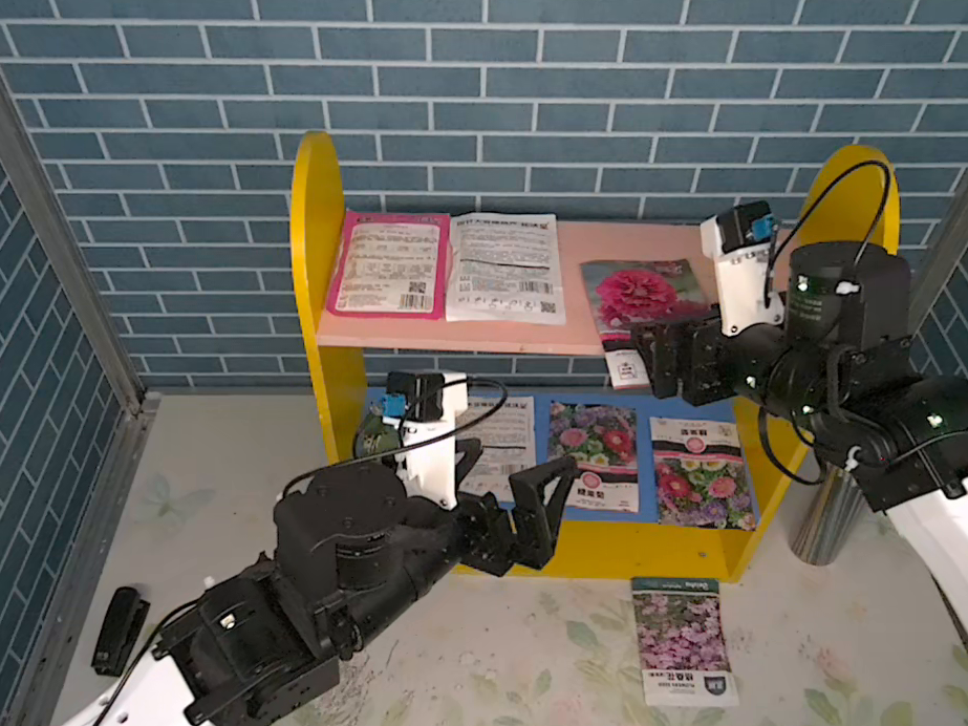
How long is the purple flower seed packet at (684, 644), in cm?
15.9
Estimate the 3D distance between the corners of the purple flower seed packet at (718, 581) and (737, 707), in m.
0.162
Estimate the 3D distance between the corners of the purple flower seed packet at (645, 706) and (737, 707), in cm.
10.8
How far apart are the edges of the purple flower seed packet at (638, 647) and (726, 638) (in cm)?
11.0
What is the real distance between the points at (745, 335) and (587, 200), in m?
0.497
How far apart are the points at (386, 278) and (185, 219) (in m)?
0.433
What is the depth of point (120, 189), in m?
1.005
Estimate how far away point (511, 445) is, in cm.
97.3
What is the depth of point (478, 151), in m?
0.964
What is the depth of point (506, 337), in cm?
72.3
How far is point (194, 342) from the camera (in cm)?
119.3
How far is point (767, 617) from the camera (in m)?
0.984
